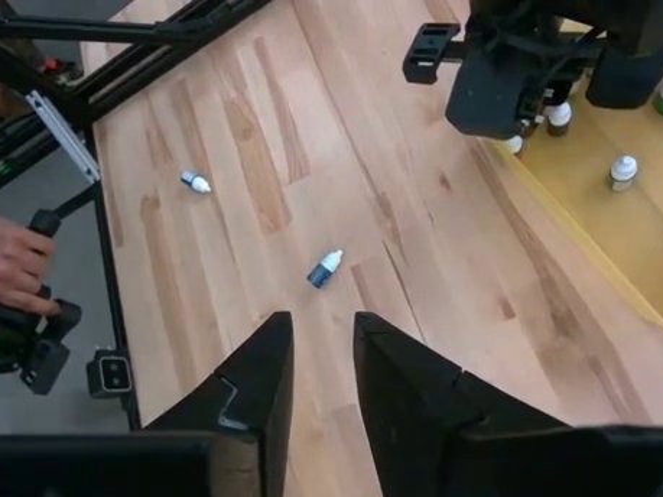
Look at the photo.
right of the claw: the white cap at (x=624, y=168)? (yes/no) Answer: yes
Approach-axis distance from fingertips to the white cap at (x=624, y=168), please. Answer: That'd be 29.6 cm.
